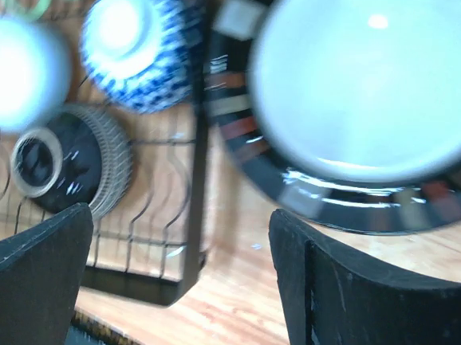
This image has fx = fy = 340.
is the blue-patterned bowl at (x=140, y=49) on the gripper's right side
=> nope
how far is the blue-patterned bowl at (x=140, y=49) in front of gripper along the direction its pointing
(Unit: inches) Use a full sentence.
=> The gripper's remaining advance to be level with the blue-patterned bowl at (x=140, y=49) is 6.1 inches.
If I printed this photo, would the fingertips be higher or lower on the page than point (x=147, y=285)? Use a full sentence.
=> The fingertips are higher in the photo.
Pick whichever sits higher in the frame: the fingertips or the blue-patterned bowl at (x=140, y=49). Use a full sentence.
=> In the frame, the blue-patterned bowl at (x=140, y=49) appears higher than the fingertips.
